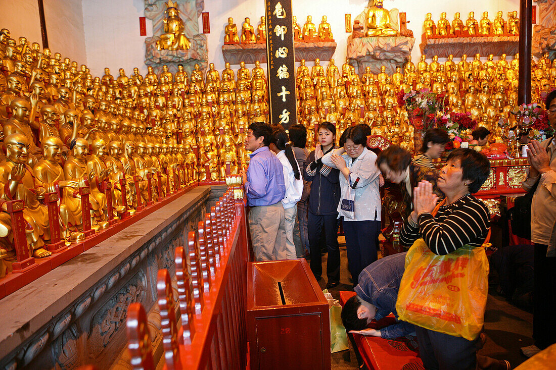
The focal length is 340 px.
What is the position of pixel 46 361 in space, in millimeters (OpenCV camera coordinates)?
(-705, 538, 1033)

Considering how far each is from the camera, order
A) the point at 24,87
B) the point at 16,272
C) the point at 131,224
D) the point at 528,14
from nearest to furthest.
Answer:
1. the point at 16,272
2. the point at 131,224
3. the point at 24,87
4. the point at 528,14

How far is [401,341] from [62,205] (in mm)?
1836

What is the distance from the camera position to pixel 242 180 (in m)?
2.32

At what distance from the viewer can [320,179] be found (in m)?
2.74

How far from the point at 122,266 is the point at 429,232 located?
133cm

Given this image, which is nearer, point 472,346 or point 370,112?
point 472,346

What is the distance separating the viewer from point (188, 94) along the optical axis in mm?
6582

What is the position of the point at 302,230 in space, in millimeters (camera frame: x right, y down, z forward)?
(252, 477, 3557)

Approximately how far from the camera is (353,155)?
239 cm

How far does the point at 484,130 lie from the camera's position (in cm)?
381

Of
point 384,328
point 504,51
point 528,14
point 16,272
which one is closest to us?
point 16,272

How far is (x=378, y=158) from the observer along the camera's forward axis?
5.69 feet

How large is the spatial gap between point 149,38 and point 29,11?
2.31 metres

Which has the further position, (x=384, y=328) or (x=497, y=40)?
(x=497, y=40)

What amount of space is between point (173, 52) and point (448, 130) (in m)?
5.69

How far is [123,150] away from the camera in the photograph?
108 inches

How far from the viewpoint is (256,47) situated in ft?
23.2

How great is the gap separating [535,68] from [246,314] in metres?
8.78

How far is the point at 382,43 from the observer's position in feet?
22.9

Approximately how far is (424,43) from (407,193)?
6.95 metres

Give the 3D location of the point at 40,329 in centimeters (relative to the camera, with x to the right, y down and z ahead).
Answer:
(-68, 41, 97)

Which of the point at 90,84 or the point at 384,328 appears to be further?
the point at 90,84
